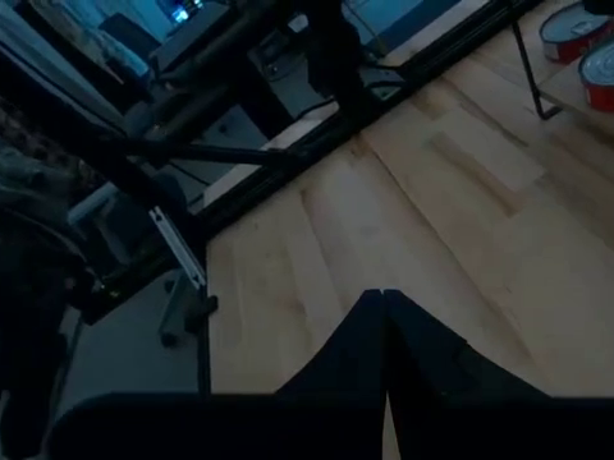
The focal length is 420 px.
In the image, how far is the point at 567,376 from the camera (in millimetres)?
298

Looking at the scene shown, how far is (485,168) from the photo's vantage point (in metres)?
0.48

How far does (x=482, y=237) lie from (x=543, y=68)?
27.9cm

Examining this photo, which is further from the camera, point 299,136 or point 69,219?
point 69,219

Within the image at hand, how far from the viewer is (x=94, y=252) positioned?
1.69 metres

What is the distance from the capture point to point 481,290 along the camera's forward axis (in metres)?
0.39

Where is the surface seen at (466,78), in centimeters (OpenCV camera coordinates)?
(24.5, -23.2, 61.9)

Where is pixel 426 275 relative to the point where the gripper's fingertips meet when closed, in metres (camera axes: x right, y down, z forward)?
(0.108, 0.029, 0.327)

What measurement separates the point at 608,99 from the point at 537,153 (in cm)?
9.6

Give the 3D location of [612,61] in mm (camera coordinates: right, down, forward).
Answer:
(286, -158, 365)

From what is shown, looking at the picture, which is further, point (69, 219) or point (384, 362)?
point (69, 219)

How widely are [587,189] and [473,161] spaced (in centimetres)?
14.1

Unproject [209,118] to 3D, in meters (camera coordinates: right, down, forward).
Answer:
(-0.253, -0.292, 1.111)

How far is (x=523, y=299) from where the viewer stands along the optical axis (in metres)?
0.35

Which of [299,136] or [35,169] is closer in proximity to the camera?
[299,136]

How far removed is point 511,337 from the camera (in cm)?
34.1

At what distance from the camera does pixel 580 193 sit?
1.265 ft

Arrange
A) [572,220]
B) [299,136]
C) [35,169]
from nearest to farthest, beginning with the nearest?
[572,220], [299,136], [35,169]

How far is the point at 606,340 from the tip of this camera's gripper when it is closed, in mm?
289

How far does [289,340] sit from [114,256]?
137.5cm

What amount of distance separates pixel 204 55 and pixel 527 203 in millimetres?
942

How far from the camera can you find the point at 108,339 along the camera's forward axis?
251.2 centimetres

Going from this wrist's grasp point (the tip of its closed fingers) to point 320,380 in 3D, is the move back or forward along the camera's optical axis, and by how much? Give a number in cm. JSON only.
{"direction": "back", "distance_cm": 4.8}

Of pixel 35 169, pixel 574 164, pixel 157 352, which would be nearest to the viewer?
pixel 574 164

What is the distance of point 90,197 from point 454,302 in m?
1.50

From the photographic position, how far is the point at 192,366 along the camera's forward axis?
1.862 feet

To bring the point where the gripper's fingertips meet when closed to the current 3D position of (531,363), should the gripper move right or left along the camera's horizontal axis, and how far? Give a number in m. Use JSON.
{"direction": "right", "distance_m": 0.161}
